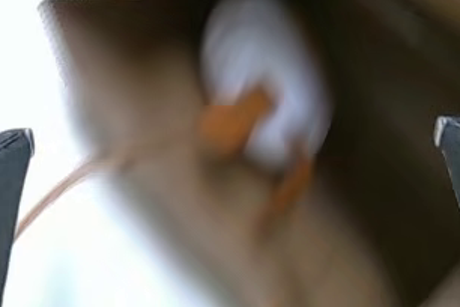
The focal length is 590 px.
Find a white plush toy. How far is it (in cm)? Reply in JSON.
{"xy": [262, 74], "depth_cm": 24.0}
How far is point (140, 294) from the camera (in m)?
0.21
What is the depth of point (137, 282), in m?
0.22
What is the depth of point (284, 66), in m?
0.24
